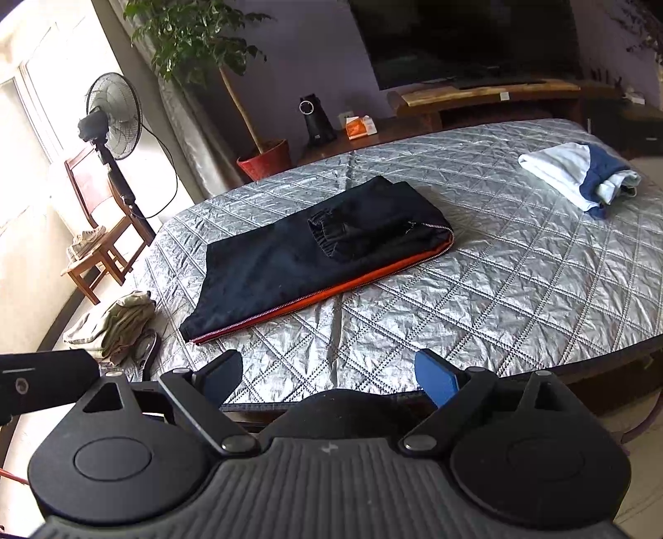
Q1. How far is pixel (356, 95) from me, looking through this camera?
A1. 50.2 inches

Q2. How far is pixel (201, 40) from me, looking through this camera?
A2. 30.7 inches

Q3. How far is pixel (285, 44) from me, looking through this camera?
A3. 43.2 inches

Q4. How far is pixel (242, 99) from me, looking through this camera?
A4. 50.4 inches

